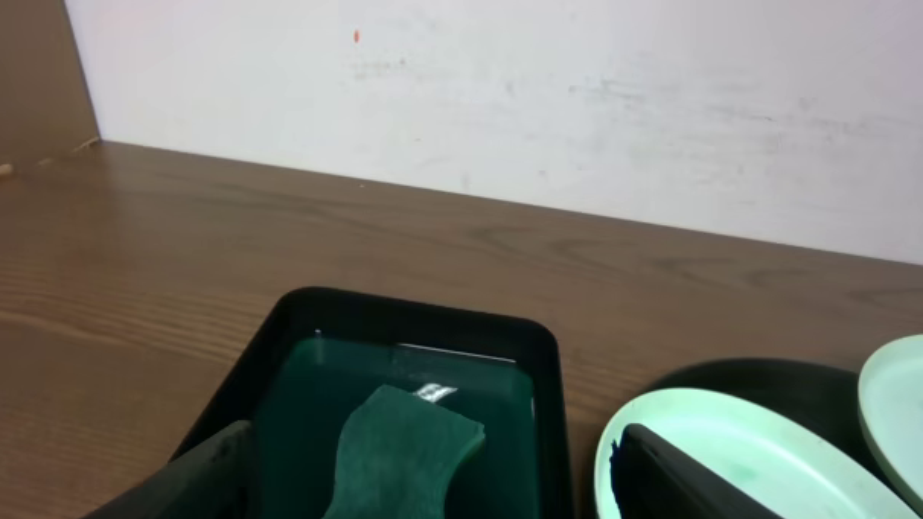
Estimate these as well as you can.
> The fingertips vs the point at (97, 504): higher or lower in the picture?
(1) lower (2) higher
2
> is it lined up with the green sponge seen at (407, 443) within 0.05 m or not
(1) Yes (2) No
2
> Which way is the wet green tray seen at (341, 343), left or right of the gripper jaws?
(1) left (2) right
1
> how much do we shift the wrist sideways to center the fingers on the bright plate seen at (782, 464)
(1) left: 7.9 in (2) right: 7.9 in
2
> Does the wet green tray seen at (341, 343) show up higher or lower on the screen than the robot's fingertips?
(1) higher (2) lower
1
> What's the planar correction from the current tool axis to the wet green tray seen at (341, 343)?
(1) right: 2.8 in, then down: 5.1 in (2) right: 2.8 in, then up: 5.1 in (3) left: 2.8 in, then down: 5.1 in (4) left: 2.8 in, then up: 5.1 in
3
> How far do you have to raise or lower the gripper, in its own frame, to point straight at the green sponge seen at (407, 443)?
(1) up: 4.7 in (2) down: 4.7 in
2
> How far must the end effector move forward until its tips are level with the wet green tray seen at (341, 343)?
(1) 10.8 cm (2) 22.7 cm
2
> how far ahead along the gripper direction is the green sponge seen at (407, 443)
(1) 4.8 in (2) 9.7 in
1
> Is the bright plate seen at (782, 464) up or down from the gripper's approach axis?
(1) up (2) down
2
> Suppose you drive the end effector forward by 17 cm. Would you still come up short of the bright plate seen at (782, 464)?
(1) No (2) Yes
1
